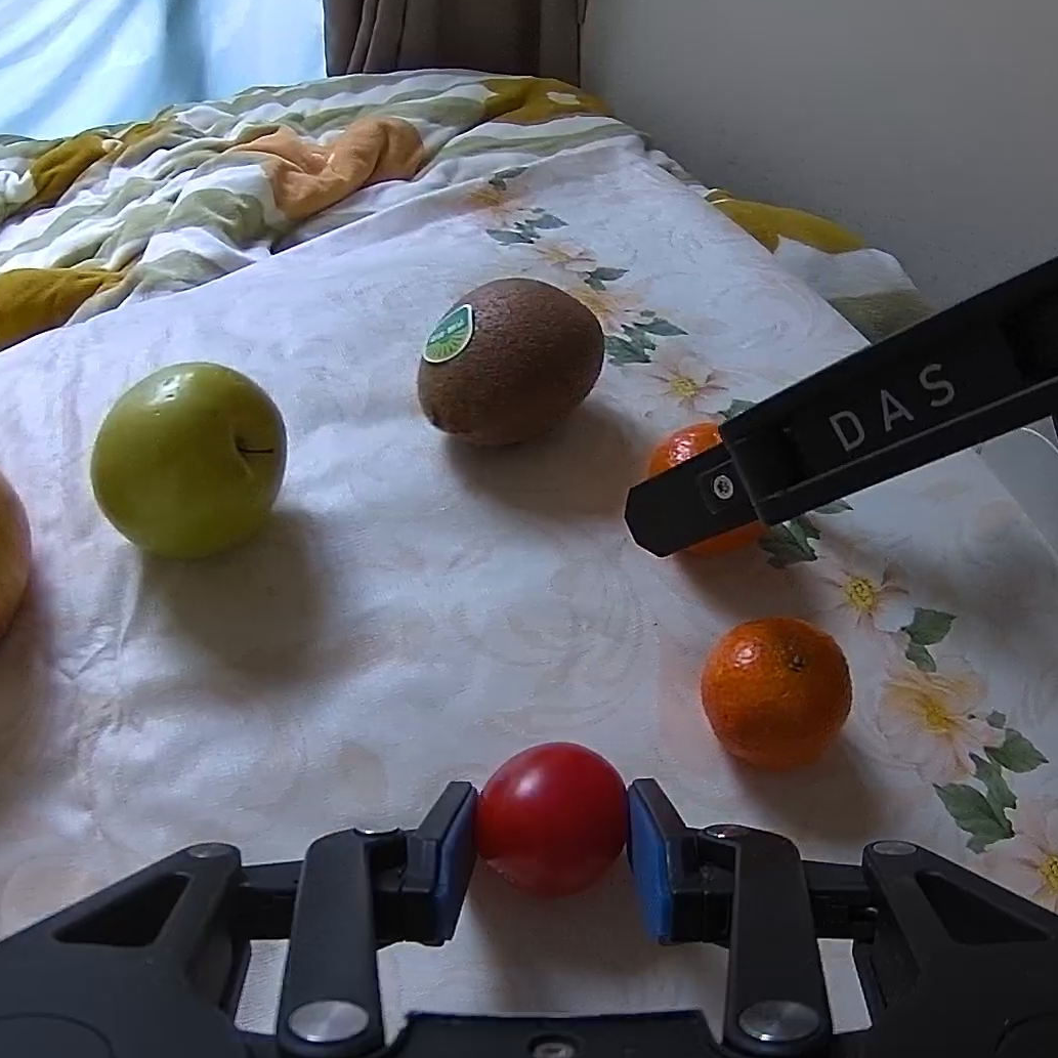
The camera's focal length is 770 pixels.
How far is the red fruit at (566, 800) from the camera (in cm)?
14.5
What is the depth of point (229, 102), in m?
0.86
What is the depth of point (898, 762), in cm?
17.9
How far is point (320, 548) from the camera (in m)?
0.20
